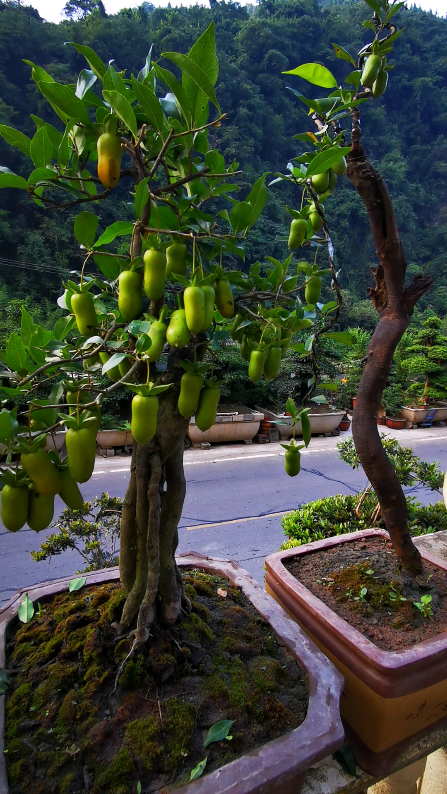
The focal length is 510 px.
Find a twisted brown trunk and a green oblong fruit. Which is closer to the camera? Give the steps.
Twisted brown trunk: at (382, 345), depth ≈ 65.2 cm
Green oblong fruit: at (109, 159), depth ≈ 35.9 cm
Comparison: 35.9 < 65.2
Closer to the camera: green oblong fruit
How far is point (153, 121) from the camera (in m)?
0.367
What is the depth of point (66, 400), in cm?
40.7
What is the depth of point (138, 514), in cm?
50.2
